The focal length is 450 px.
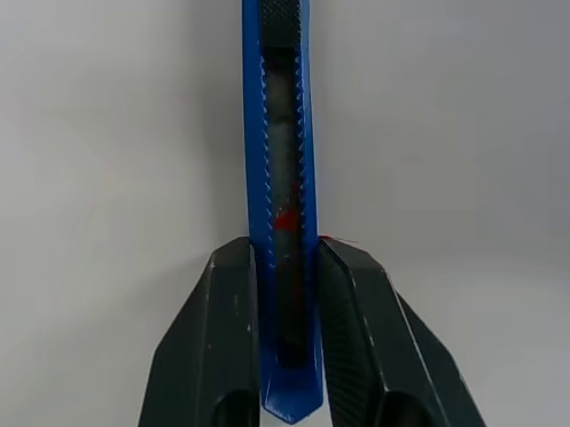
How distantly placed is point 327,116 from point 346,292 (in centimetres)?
4.4

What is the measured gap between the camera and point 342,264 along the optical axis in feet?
0.263

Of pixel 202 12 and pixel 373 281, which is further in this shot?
pixel 202 12

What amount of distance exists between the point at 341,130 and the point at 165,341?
60mm

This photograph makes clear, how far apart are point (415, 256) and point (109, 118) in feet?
0.248

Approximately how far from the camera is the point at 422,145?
4.12 inches

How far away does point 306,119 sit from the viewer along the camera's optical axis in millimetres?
95

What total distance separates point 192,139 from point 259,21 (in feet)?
0.095

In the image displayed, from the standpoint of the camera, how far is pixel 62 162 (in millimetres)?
101

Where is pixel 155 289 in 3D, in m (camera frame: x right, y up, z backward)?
(-0.030, -0.017, -0.101)

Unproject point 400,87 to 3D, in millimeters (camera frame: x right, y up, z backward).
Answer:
(26, 29, -105)

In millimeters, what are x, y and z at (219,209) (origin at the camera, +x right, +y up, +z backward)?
(-15, 1, -100)

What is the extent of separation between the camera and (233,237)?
9.9 cm

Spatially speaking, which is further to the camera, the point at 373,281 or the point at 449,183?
the point at 449,183

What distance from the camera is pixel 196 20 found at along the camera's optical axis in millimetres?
103

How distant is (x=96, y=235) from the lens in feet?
0.334

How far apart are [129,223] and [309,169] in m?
0.043

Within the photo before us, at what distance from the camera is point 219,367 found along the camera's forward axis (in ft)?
0.198

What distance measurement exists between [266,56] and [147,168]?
0.036 m

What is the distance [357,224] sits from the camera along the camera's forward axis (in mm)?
100
